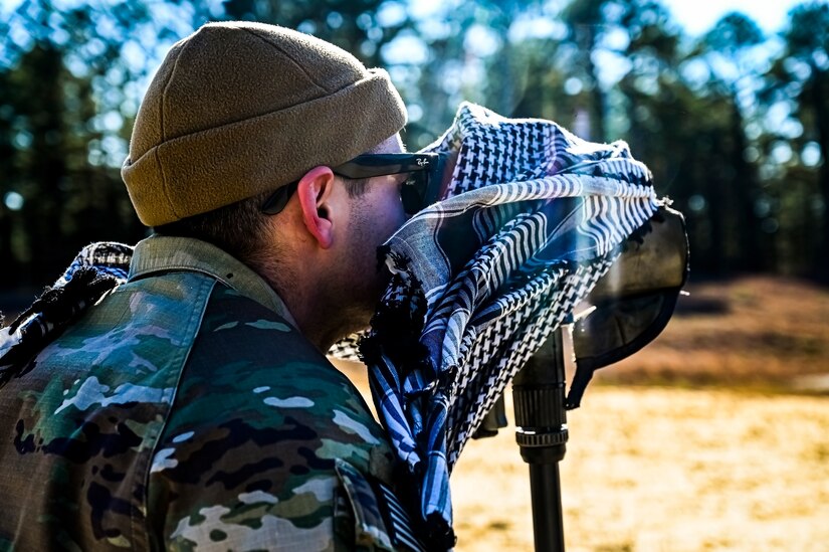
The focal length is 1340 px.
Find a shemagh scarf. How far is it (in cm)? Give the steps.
Location: (491, 282)
Endpoints: (398, 456), (570, 134)
Apparent size = √((570 - 398)² + (456 - 134)²) = 365 px
Real size ≈ 27.7 cm
Depth = focal length × real size / apparent size = 1340 × 27.7 / 365 = 101.7 cm
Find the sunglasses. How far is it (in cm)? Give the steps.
Location: (384, 165)
Endpoints: (263, 203), (442, 171)
Apparent size = √((442 - 263)² + (203 - 171)²) = 182 px
Real size ≈ 14.1 cm
Depth = focal length × real size / apparent size = 1340 × 14.1 / 182 = 103.8 cm
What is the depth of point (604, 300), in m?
1.126
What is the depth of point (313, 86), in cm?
98.0
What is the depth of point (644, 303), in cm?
113.0
